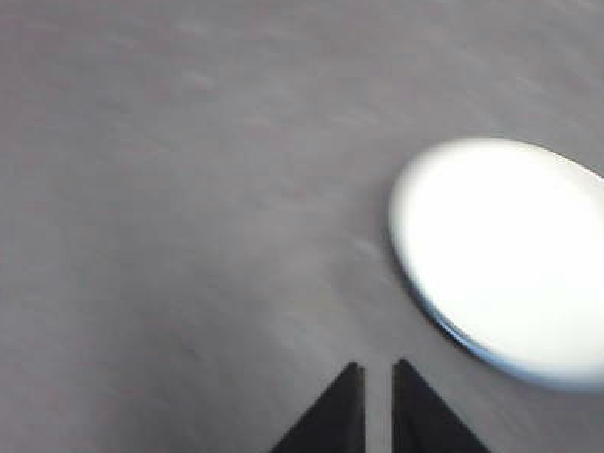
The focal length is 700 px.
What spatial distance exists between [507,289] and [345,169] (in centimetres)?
16.9

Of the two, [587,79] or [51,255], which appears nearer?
[51,255]

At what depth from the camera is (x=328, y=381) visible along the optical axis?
1.539ft

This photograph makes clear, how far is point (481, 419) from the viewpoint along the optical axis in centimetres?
45.2

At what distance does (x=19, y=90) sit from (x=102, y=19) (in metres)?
0.11

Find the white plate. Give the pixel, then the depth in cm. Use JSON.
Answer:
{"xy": [535, 255], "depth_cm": 52.3}

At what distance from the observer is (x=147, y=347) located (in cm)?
48.7

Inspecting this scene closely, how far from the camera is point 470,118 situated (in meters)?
0.62

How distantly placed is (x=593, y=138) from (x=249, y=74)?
32.0cm

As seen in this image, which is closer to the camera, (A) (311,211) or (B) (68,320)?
(B) (68,320)

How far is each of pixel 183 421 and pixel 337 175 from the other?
0.762ft

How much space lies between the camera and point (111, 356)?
1.585 ft

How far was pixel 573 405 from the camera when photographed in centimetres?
45.7

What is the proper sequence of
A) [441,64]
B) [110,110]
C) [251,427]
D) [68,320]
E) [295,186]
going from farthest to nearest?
[441,64], [110,110], [295,186], [68,320], [251,427]

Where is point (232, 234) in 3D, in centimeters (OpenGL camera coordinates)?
(-5.2, -0.6, -54.4)

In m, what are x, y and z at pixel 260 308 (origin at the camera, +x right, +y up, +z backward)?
(-0.029, -0.058, -0.504)

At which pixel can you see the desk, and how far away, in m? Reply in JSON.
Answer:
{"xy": [107, 183], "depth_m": 0.575}

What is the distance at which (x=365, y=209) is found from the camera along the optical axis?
0.56m

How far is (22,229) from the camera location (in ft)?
1.79
